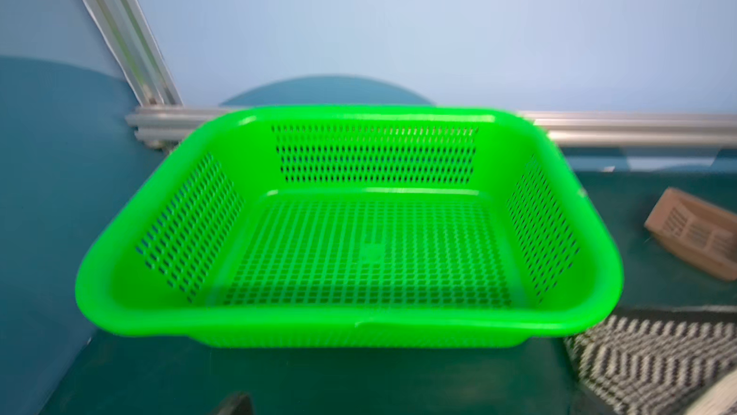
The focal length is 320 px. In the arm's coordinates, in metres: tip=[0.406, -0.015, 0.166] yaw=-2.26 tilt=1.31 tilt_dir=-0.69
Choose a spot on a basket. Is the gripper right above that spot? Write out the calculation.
Basket: at (305, 316)
Where the gripper would land: below the image
Gap right in the image: about -0.060 m
Gap up in the image: about 0.058 m
Image right, in the arm's axes = (cos(yaw), sin(yaw)) = (cos(-2.26), sin(-2.26)) = (-0.636, -0.772)
Image up, in the arm's axes = (-sin(yaw), cos(yaw)) = (0.772, -0.636)
Move = gap right * image right + gap up * image up = -0.060 * (-0.636, -0.772) + 0.058 * (0.772, -0.636) = (0.083, 0.009) m
New position = tip + move = (0.406, -0.015) + (0.083, 0.009) = (0.489, -0.006) m
Distance to move = sqrt(0.083^2 + 0.009^2) = 0.083 m
Lined up (within 0.02 m)? 0.083 >= 0.02, so no
